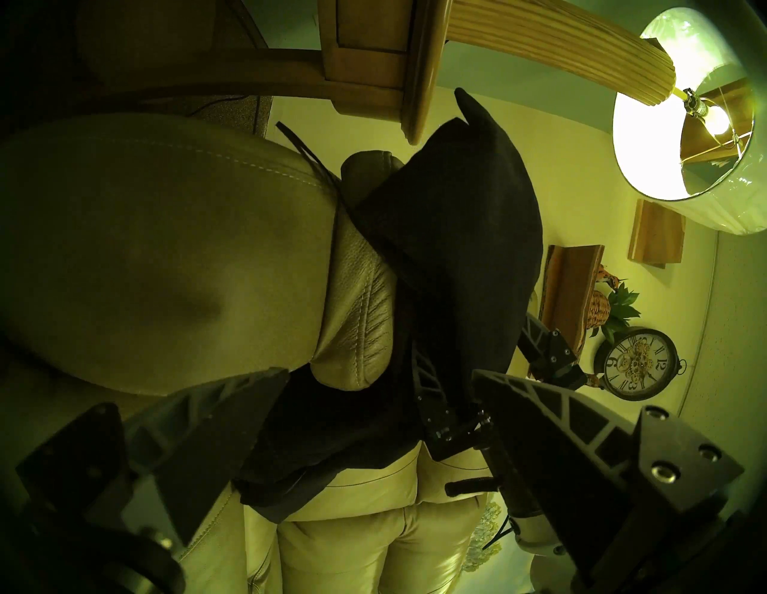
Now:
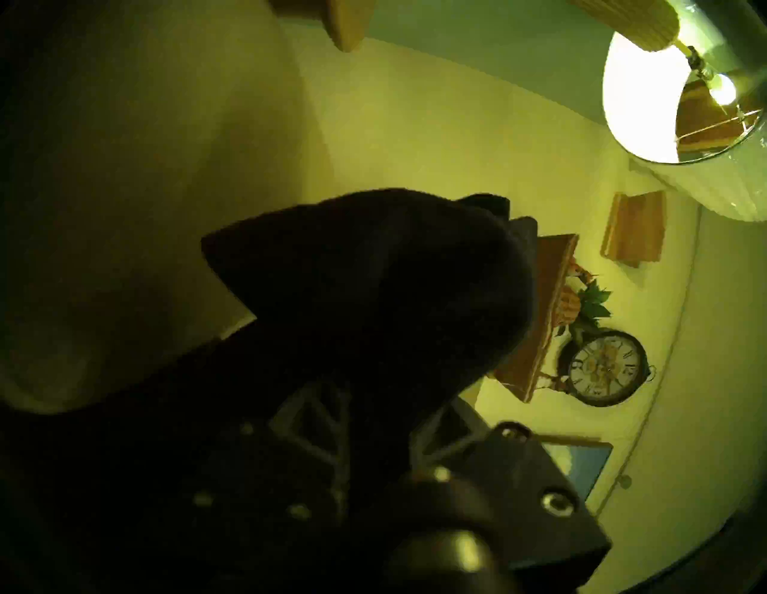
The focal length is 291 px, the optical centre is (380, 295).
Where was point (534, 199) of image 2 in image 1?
[562, 208]
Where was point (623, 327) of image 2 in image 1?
[653, 324]
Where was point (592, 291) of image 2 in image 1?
[620, 294]
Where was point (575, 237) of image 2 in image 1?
[601, 248]
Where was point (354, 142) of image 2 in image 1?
hidden
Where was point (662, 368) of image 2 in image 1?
[693, 361]
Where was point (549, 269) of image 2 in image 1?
[580, 277]
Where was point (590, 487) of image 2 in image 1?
hidden
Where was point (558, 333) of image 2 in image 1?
[592, 334]
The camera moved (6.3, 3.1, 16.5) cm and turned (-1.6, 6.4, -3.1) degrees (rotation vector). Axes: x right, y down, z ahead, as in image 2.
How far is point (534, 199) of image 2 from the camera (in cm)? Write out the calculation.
Match in image 1: (562, 208)
Lens distortion: too large to triangulate
Estimated depth ≈ 114.5 cm
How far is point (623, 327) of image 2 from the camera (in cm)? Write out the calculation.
Match in image 1: (653, 324)
Lens distortion: too large to triangulate
Estimated depth ≈ 126.6 cm
